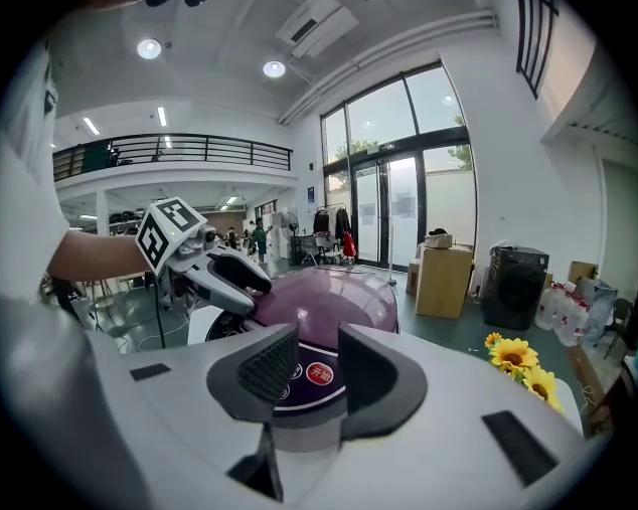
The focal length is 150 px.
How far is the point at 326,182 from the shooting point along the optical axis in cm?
406.1

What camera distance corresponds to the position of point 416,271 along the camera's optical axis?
2004 millimetres

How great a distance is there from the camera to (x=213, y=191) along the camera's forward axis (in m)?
4.496

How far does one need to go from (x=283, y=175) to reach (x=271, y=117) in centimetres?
214.5

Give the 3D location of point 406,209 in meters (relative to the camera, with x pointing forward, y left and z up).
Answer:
(2.687, -1.712, 0.886)

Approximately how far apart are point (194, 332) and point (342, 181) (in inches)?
159.36

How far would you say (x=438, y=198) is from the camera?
7.221 ft

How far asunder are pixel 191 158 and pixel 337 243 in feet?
13.881

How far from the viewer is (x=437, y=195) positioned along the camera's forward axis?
7.230ft

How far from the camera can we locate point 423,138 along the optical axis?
204.9cm

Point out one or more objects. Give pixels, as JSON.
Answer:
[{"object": "control panel", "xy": [319, 373]}]

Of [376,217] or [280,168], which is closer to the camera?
[376,217]

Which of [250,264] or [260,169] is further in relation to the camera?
[260,169]

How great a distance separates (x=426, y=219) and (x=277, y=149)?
15.269 ft

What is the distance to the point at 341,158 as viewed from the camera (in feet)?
11.533

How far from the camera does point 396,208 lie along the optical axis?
2.819 m

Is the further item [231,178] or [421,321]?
[231,178]

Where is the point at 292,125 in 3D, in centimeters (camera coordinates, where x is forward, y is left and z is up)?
(424.8, 92.9, 447.4)
